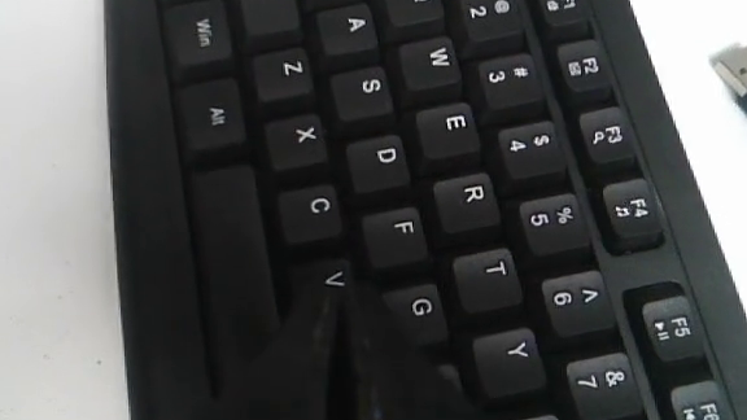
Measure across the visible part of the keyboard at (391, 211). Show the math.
Real size: about 14.7 cm
Edge pixels: (114, 211), (704, 211)
Size in pixels = 704 - 114 = 590 px
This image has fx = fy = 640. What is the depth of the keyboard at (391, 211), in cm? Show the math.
Distance = focal length * real size / size in pixels = 640 * 14.7 / 590 = 15.9 cm
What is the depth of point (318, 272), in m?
0.153
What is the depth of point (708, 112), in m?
0.187
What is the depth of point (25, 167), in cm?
18.3
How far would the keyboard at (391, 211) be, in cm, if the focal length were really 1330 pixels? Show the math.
Distance = focal length * real size / size in pixels = 1330 * 14.7 / 590 = 33.1 cm
